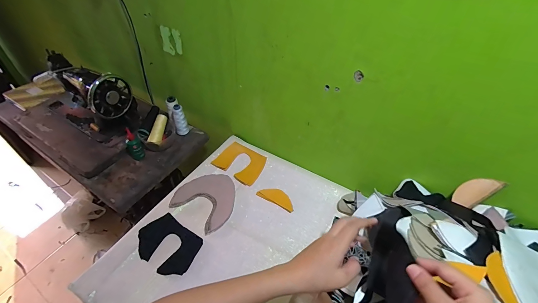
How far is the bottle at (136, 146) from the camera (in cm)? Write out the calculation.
Edge pixels: (127, 127), (138, 160)
True size ≈ 11.2 cm
Size in pixels = √((138 − 127)² + (160 − 127)²) = 35 px
Focal length ≈ 260 px
Distance from the camera = focal length × true size ÷ size in pixels = 260 × 11.2 ÷ 35 = 83.2 cm
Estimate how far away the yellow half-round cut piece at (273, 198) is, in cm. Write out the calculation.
Edge pixels: (257, 191), (293, 210)
True size ≈ 11.7 cm
Size in pixels = √((293 − 257)² + (210 − 191)²) = 41 px
Distance from the camera = focal length × true size ÷ size in pixels = 260 × 11.7 ÷ 41 = 74.2 cm
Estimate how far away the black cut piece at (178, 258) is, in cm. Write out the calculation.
Edge pixels: (139, 230), (188, 268)
True size ≈ 16.0 cm
Size in pixels = √((188 − 139)² + (268 − 230)²) = 62 px
Distance from the camera = focal length × true size ÷ size in pixels = 260 × 16.0 ÷ 62 = 67.1 cm
